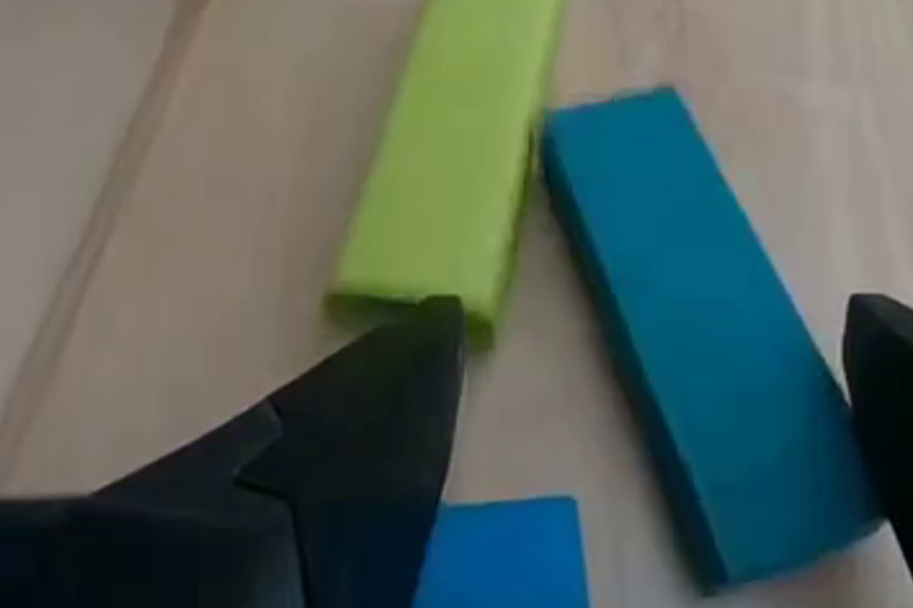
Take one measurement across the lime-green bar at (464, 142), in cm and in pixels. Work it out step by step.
Physical size ≈ 2.4 cm
Endpoints: (383, 121), (533, 161)
Size in pixels = √((533 - 383)² + (161 - 121)²) = 155 px
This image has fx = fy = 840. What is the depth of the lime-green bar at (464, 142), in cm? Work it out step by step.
Depth = focal length · physical size / size in pixels = 840 · 2.4 / 155 = 13.0 cm
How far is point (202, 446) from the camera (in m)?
0.067
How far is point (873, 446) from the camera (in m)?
0.097
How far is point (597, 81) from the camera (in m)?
0.156
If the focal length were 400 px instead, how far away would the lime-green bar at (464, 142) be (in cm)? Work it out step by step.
Depth = focal length · physical size / size in pixels = 400 · 2.4 / 155 = 6.2 cm
